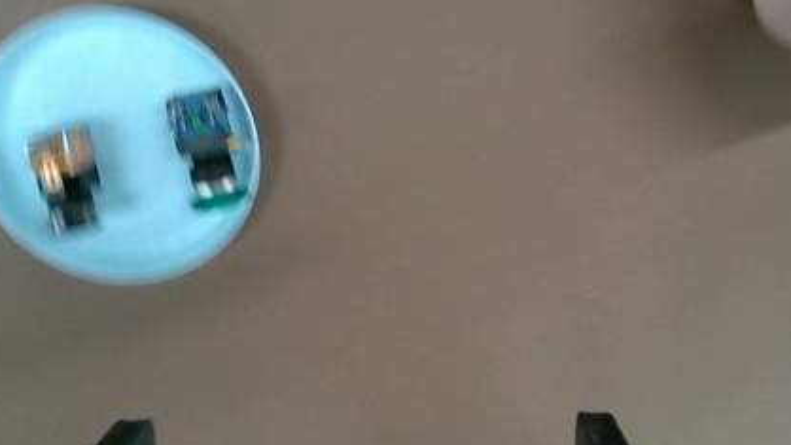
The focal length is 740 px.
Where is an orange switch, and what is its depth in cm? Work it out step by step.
Position in the image: (67, 177)
Edges: (55, 133), (82, 226)
Size in the image = √((82 − 55)² + (226 − 133)²) = 97 px
True size ≈ 6.4 cm
Depth = focal length × true size ÷ size in the image = 740 × 6.4 ÷ 97 = 48.8 cm
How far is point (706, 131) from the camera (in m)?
0.539
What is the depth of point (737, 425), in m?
0.632
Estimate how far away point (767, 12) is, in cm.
48.3
